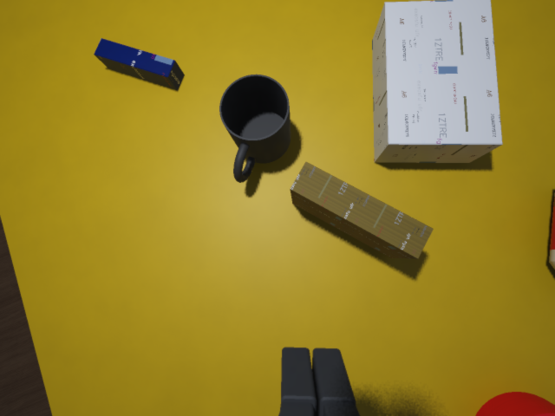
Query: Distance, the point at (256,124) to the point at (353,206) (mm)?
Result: 183
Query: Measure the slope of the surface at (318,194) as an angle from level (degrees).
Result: 0
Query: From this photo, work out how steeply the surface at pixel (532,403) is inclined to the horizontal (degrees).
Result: 90
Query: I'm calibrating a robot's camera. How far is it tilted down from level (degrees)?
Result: 80
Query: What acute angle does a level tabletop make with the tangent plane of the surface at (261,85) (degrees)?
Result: 90
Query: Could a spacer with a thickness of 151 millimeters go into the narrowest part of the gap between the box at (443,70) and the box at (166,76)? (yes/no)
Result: yes
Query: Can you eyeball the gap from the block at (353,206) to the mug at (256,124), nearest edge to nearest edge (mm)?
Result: 44
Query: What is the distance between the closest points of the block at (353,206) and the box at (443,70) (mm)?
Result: 64
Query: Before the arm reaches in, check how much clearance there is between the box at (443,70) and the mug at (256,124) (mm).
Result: 104
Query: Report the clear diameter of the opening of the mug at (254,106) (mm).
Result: 70
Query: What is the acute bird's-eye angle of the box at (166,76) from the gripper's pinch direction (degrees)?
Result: 19
